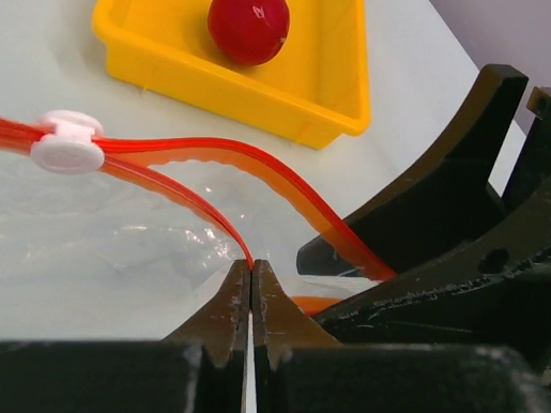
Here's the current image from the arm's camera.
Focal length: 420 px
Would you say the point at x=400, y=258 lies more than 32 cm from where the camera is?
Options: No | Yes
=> No
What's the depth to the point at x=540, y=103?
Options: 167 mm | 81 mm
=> 167 mm
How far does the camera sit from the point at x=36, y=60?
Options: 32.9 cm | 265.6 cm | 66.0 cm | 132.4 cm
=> 32.9 cm
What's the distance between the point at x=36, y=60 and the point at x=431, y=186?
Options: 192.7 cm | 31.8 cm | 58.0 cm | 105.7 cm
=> 31.8 cm
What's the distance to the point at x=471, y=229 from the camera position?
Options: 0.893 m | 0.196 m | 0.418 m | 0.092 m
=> 0.196 m
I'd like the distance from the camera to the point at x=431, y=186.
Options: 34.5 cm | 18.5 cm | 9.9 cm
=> 18.5 cm
